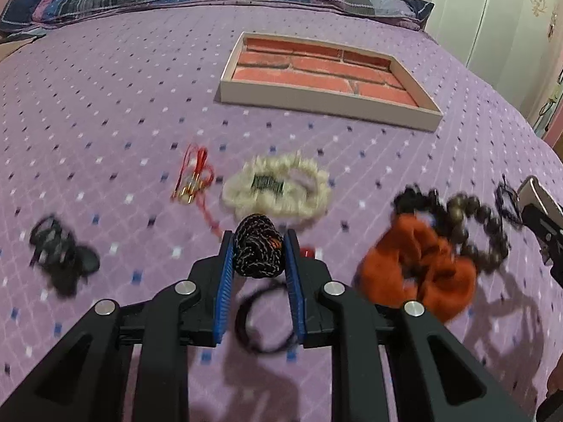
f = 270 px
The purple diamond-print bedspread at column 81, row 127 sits 0.290 m from the camera.
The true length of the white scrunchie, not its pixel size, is 0.089 m.
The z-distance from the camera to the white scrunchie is 0.199 m.
